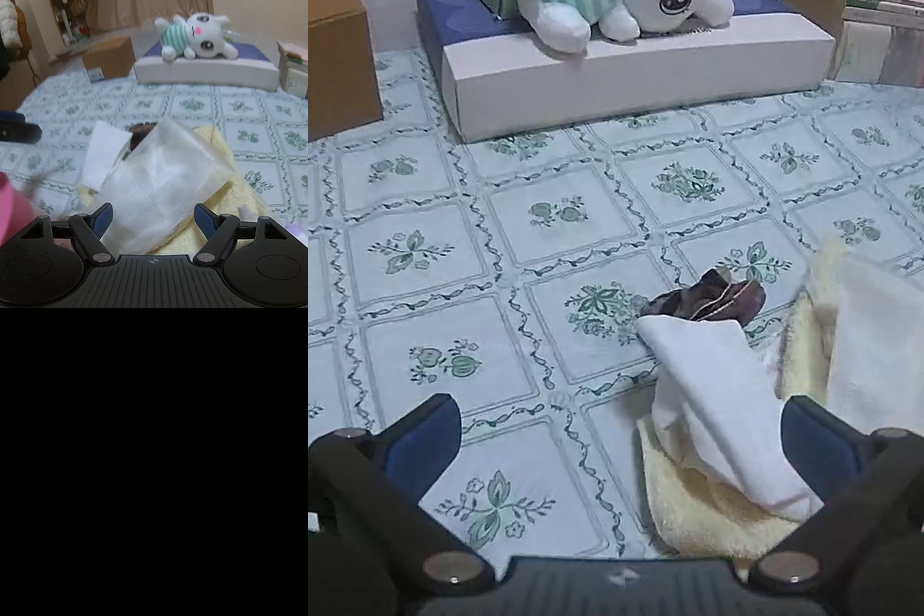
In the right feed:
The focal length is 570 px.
Q1. Quick one: pixel x=478, y=78 or pixel x=614, y=135, which is farther out from the camera?
A1. pixel x=614, y=135

Q2. What's the depth of pixel x=579, y=238 in this frame? Measure in mm. Roughly is fine.
A2. 366

Q3. i need the depth for pixel x=903, y=179
Measure in mm. Roughly is fine.
A3. 441

Q4. I'd like the distance from the camera to pixel x=535, y=10. Measure in mm. Roughly is fine.
A4. 391

Q5. i need the depth for pixel x=449, y=167
Measure in mm. Roughly is fine.
A5. 400

